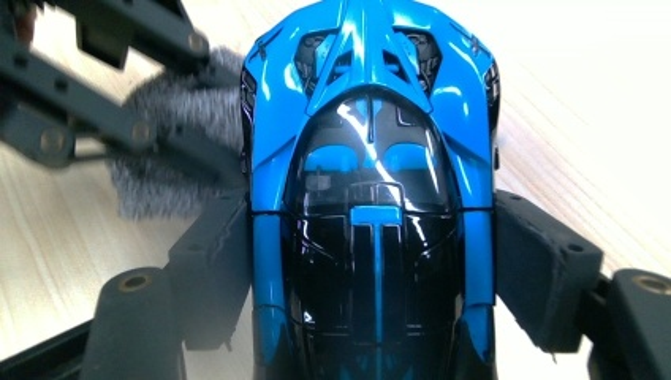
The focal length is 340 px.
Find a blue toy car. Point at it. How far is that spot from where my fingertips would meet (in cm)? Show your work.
Where the fingertips would meet: pixel (361, 216), depth ≈ 11.2 cm
Blue toy car: pixel (371, 75), depth ≈ 7.9 cm
Forward = object depth - fingertip depth = 7.9 - 11.2 = -3.3 cm
Right of the fingertips ≈ -0.1 cm
Down from the fingertips ≈ -3.5 cm
Total distance = √(forward² + right² + down²) = √((-3.3)² + (-0.1)² + (-3.5)²) = 4.8 cm
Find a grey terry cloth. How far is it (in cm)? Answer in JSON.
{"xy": [171, 98], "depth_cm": 12.8}
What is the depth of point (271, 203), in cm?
7.8
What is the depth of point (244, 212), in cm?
7.9
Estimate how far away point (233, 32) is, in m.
0.232
